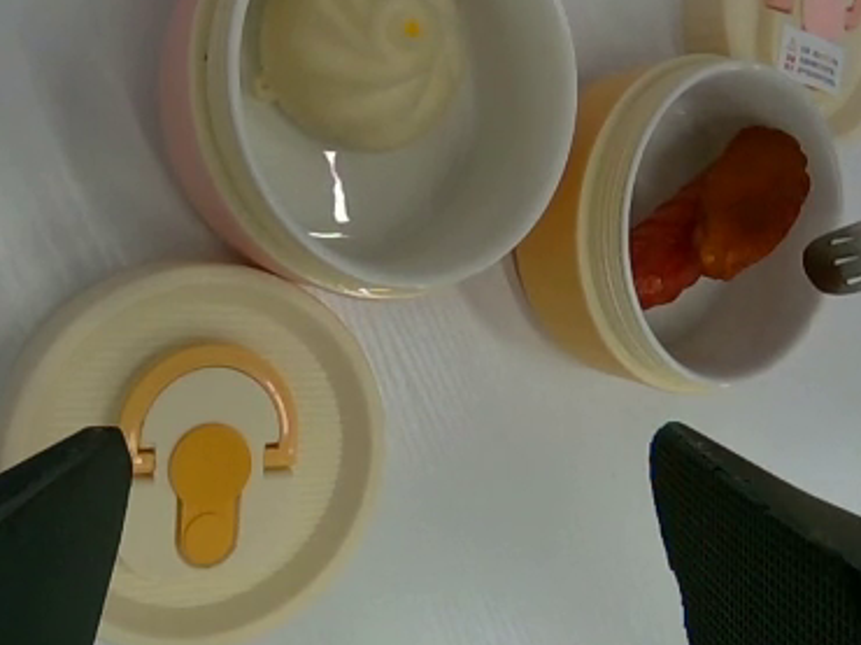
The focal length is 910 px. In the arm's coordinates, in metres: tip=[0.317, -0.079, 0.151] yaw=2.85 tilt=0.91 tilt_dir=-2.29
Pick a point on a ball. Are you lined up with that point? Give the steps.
Ball: at (354, 15)
Going straight down, the gripper lands at: (183, 374)
Offset right in the picture ≈ 0.037 m
Offset up in the picture ≈ 0.095 m
Picture right, in the arm's axes = (cos(yaw), sin(yaw)) = (cos(2.85), sin(2.85)) = (-0.958, 0.287)
Picture up, in the arm's axes = (-sin(yaw), cos(yaw)) = (-0.287, -0.958)
Move = offset right * picture right + offset up * picture up = 0.037 * (-0.958, 0.287) + 0.095 * (-0.287, -0.958) = (-0.063, -0.080) m
Target = tip + move = (0.317, -0.079) + (-0.063, -0.080) = (0.254, -0.159) m
Length of the move = sqrt((-0.063)^2 + (-0.080)^2) = 0.102 m
Lined up (within 0.02 m)? 0.102 >= 0.02, so no
